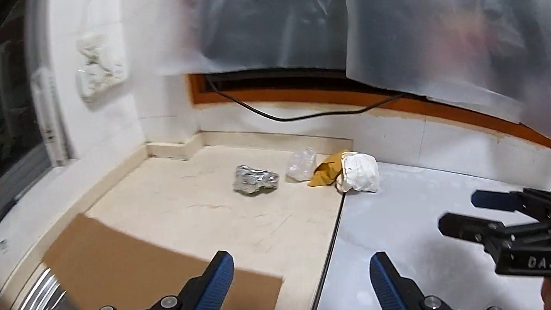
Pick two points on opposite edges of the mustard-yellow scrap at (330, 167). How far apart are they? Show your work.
Actual span ~ 7.3 cm
Opposite edges: (318, 186), (341, 152)
Span in pixels = sqrt((341 - 318)**2 + (186 - 152)**2) = 41 px
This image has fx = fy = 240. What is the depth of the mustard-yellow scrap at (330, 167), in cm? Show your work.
Distance from the camera = focal length * actual span / span in pixels = 240 * 7.3 / 41 = 42.7 cm
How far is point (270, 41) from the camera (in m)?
0.382
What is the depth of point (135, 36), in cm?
39.9
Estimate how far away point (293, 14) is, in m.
0.346
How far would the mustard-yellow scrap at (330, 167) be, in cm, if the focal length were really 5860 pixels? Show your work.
Distance from the camera = focal length * actual span / span in pixels = 5860 * 7.3 / 41 = 1043.4 cm
